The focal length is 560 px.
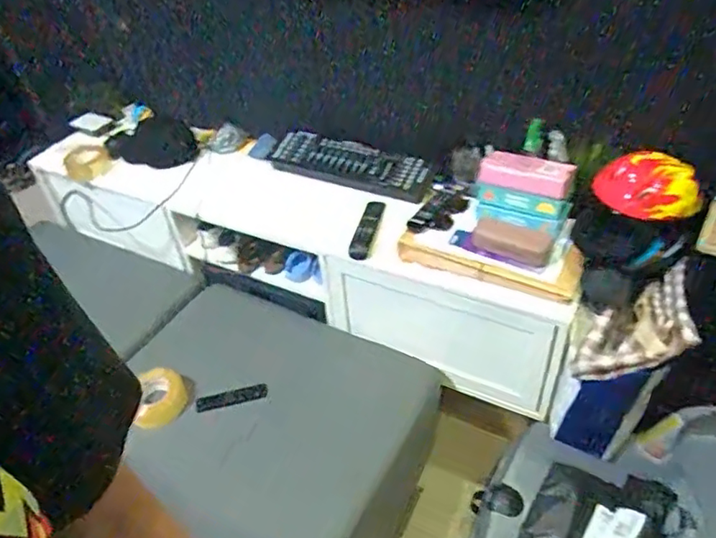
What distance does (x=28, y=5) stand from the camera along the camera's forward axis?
5.280 feet

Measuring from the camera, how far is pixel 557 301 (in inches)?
44.89

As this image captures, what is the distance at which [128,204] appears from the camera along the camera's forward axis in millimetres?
1644

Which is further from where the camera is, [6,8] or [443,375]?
[6,8]

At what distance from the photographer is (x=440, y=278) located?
1231mm

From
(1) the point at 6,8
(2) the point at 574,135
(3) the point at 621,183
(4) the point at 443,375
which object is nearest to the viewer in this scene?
(3) the point at 621,183

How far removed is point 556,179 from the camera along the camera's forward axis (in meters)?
1.16

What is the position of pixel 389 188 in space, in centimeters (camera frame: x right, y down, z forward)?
(8.0, -20.7, 144.3)

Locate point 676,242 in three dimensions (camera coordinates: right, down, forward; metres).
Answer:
(0.606, -0.050, 1.072)

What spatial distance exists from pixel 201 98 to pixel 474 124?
0.86 meters

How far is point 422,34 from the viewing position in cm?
125.5

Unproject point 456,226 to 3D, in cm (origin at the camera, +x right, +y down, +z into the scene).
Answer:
(21.9, -9.3, 125.1)

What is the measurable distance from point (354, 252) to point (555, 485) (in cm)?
69.3

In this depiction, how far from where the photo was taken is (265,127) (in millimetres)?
1744

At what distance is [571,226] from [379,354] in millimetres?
572

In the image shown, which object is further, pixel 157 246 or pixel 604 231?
pixel 157 246

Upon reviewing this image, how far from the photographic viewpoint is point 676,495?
1.13 m

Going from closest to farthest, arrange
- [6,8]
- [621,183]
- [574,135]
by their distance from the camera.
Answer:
[621,183] → [574,135] → [6,8]

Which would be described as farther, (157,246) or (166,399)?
(157,246)

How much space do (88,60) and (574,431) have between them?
67.35 inches

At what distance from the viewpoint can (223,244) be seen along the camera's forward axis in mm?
1525

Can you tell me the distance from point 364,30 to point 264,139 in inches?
18.85

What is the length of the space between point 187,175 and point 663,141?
120.1 cm
